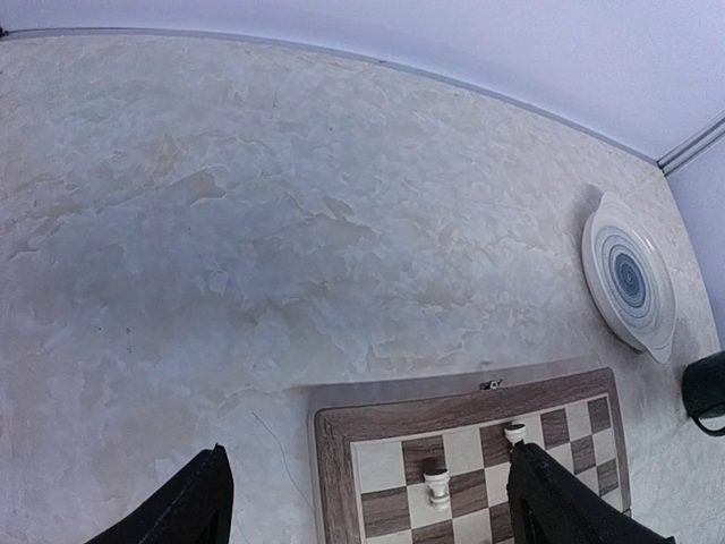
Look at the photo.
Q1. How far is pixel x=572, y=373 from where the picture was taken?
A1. approximately 13.4 in

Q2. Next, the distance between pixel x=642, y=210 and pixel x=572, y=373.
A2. approximately 13.9 in

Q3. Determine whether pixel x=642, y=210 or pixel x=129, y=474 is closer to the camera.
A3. pixel x=129, y=474

